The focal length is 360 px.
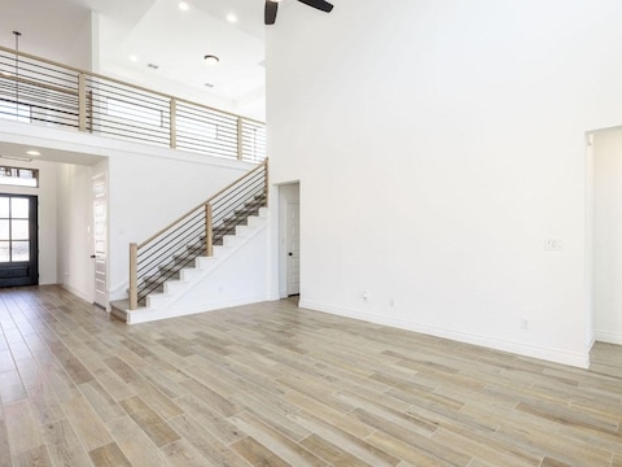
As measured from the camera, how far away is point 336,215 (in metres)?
5.61

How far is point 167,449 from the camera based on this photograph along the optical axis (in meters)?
2.26

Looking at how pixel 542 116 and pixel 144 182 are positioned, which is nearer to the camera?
pixel 542 116

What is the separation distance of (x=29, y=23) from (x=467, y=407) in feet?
34.0

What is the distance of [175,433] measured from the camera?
7.97 feet

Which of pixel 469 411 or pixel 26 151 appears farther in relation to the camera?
pixel 26 151

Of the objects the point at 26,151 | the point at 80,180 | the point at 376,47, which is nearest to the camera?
the point at 376,47

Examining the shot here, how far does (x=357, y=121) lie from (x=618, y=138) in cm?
325

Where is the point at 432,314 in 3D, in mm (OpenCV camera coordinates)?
(1552, 1032, 4412)

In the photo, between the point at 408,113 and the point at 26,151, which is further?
the point at 26,151

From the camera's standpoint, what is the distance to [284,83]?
651 centimetres

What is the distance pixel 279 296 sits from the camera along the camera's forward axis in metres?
7.02

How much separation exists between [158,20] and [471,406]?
857 centimetres

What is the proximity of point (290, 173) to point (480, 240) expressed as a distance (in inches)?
140

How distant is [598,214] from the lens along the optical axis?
13.0 feet

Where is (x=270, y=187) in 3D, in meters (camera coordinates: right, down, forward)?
(-0.74, -0.87, 6.88)

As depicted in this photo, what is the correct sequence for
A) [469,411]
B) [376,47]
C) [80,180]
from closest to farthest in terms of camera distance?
1. [469,411]
2. [376,47]
3. [80,180]

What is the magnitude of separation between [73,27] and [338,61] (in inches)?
241

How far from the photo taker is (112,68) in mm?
9722

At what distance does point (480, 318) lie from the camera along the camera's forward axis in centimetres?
396

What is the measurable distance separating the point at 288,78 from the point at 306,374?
5130mm

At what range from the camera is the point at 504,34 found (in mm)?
3728

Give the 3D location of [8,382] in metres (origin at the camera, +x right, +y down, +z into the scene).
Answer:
(-2.64, 1.31, 3.43)
